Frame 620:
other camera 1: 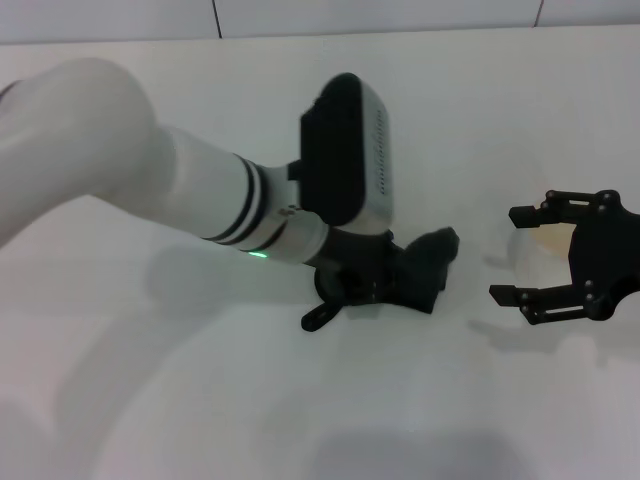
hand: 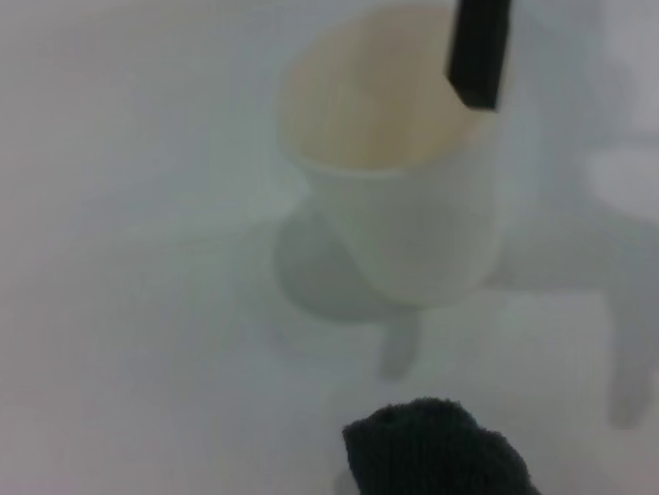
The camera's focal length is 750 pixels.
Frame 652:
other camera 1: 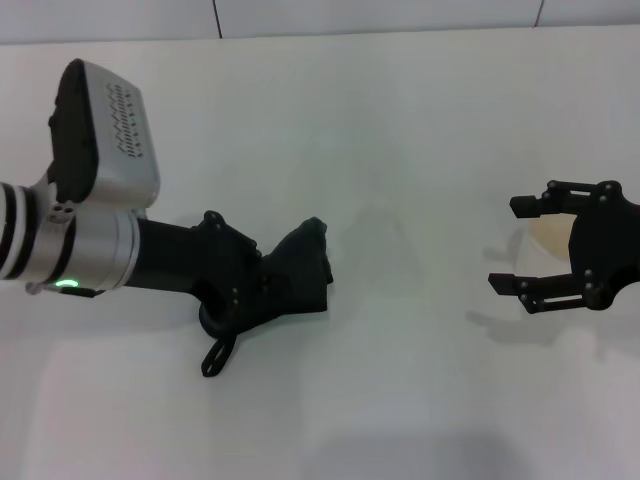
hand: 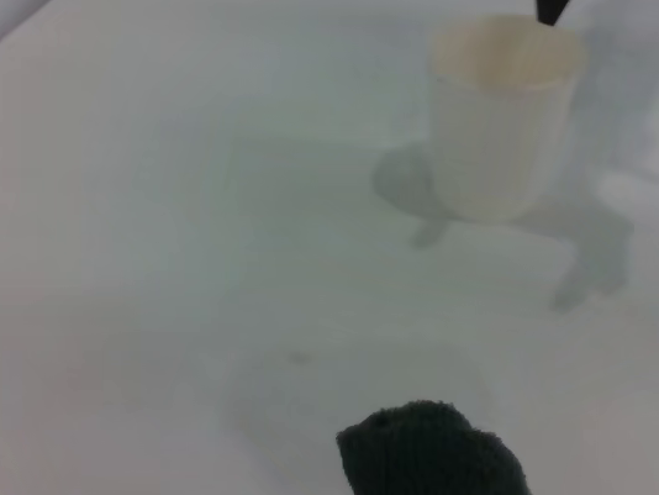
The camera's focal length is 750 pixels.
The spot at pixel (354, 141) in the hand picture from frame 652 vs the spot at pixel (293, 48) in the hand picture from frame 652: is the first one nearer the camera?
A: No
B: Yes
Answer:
B: Yes
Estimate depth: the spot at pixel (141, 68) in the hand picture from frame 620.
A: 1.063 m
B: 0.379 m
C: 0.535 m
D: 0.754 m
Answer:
B: 0.379 m
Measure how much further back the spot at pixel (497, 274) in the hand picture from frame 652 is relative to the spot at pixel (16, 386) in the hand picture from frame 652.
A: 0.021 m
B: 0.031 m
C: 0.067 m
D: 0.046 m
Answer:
D: 0.046 m
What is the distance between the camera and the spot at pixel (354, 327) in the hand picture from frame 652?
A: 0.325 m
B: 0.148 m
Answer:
A: 0.325 m
